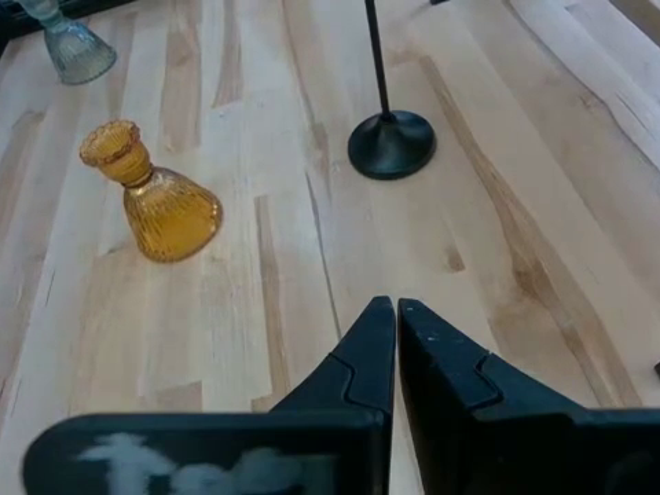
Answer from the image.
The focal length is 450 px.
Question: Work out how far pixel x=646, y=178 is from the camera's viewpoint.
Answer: 0.278 metres

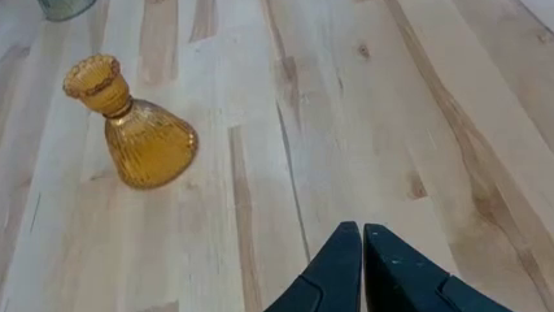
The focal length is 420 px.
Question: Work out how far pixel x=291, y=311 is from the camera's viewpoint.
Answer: 0.063 metres

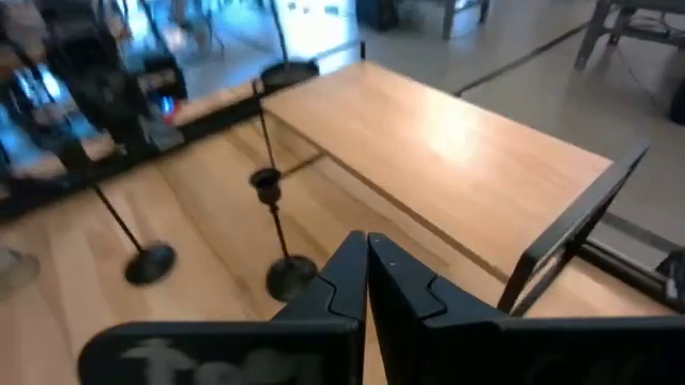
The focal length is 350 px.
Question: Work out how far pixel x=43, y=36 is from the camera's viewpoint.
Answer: 0.422 metres

